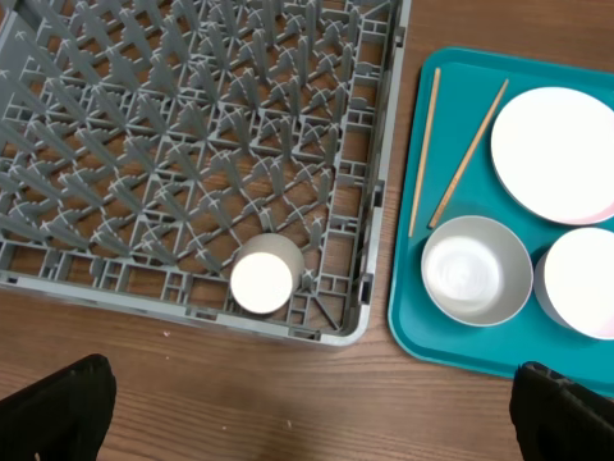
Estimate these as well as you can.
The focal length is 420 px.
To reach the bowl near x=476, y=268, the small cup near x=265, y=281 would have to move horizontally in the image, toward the right.
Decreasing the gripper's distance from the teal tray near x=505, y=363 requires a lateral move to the right.
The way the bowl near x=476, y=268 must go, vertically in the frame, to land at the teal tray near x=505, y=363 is down.
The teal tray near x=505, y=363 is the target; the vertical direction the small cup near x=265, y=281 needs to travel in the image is down.
